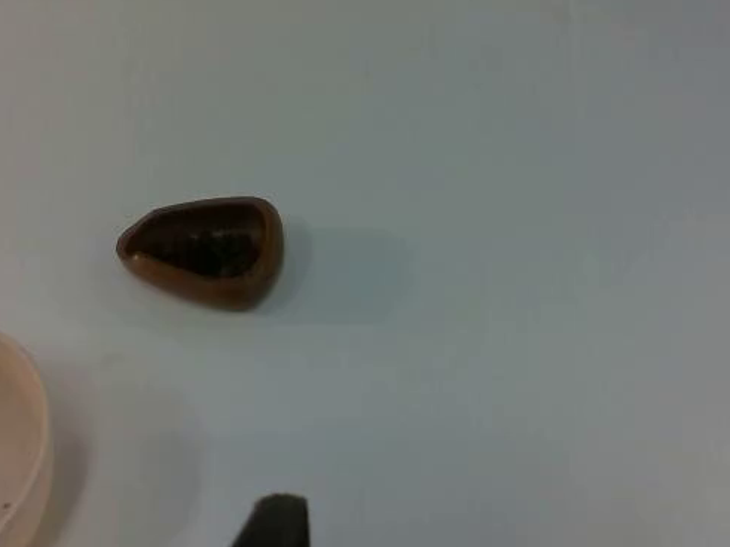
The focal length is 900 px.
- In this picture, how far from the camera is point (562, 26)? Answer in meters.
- 0.686 meters
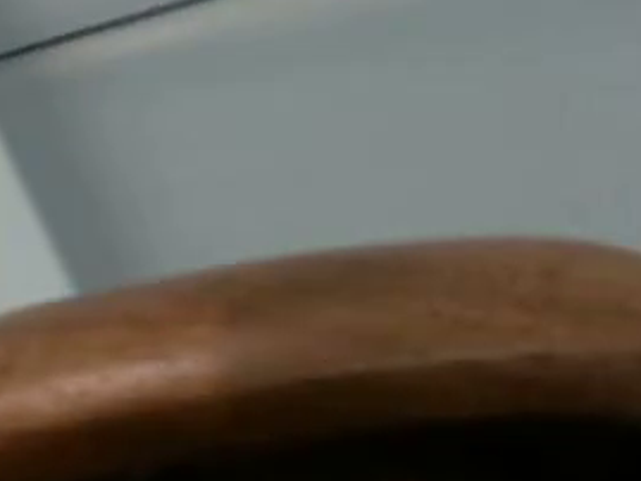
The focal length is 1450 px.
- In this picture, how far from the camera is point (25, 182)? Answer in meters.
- 0.566 meters
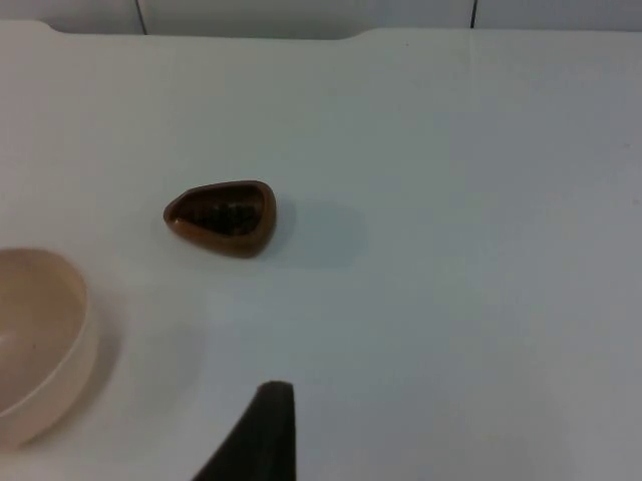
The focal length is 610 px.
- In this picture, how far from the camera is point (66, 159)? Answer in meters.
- 0.593 meters
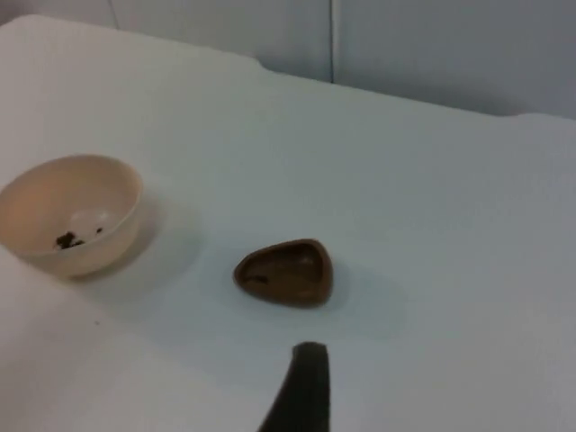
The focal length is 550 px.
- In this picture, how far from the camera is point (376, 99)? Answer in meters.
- 0.762 meters
